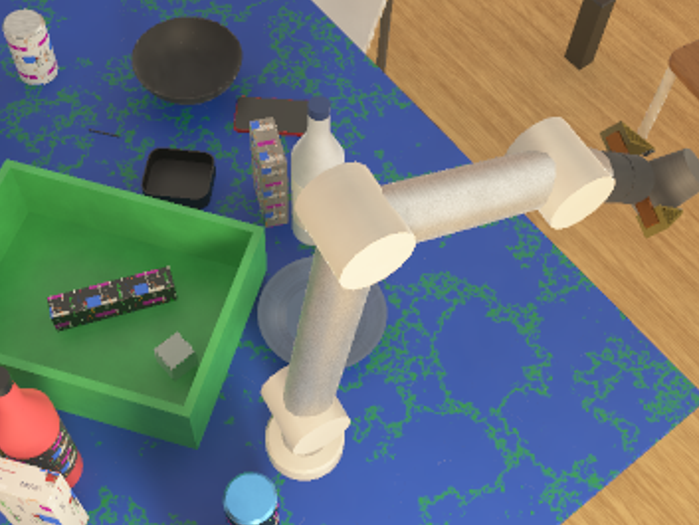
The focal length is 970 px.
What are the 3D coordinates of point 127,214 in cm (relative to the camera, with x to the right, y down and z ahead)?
(-33.0, -7.2, 145.4)

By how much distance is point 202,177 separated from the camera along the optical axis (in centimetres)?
158.0

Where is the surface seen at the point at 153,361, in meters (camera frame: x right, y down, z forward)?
(-0.282, 0.142, 1.414)

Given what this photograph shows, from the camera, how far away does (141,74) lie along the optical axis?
164.3cm

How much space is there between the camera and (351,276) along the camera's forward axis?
902mm

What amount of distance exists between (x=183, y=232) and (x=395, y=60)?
1.500 metres

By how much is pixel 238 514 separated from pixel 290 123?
700 mm

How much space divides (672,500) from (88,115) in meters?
1.497

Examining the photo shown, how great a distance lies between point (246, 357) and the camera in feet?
4.682

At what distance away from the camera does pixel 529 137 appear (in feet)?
3.352

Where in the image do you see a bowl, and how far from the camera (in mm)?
[187, 60], 1702 mm

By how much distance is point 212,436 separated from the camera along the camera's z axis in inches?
53.73

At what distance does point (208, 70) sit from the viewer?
5.557 feet

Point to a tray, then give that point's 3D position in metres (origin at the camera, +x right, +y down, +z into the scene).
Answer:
(179, 177), at (-0.276, -0.139, 1.578)

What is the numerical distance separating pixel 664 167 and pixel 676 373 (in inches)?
13.87

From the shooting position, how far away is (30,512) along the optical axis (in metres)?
1.186
